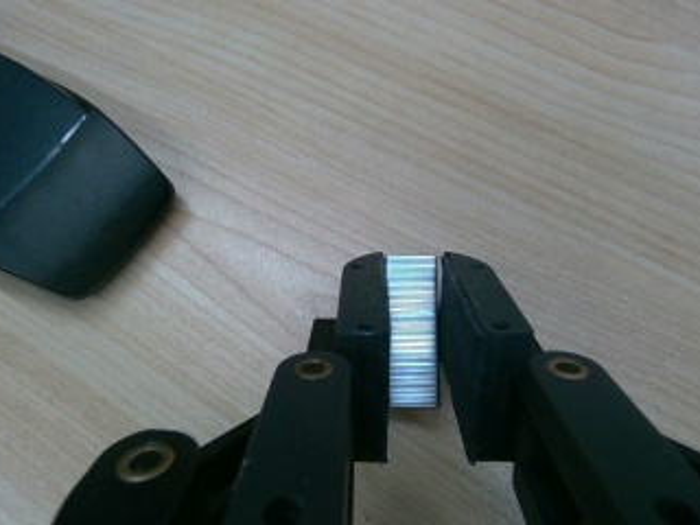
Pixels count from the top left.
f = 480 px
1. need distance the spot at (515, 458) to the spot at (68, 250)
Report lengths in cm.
Approximately 11.0 cm
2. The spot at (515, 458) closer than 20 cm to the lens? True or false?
True
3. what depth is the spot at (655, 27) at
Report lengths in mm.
Approximately 150 mm
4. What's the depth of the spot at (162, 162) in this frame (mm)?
Approximately 140 mm
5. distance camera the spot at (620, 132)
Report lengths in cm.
Approximately 13.6 cm
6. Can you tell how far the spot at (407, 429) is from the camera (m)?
Approximately 0.106 m
